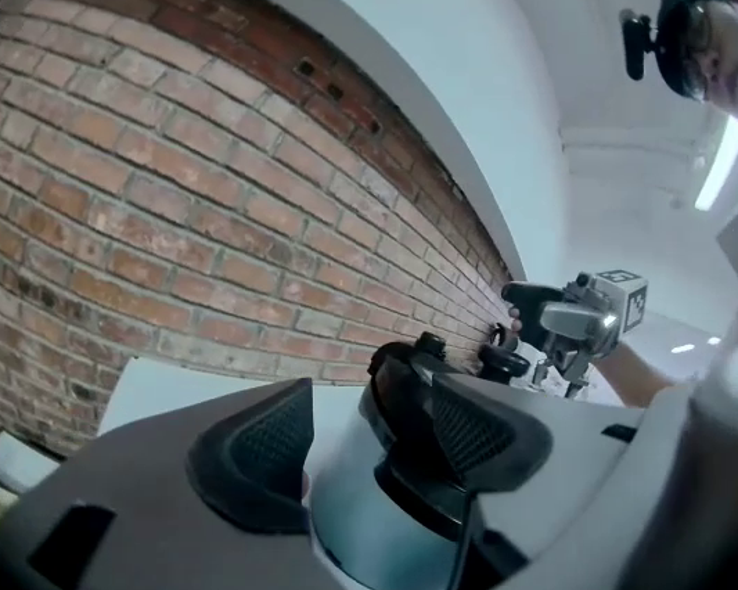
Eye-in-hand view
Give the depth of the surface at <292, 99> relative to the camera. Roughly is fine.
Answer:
28 centimeters
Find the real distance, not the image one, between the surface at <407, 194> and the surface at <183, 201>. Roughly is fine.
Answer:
48 centimeters
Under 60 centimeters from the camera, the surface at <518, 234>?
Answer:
no
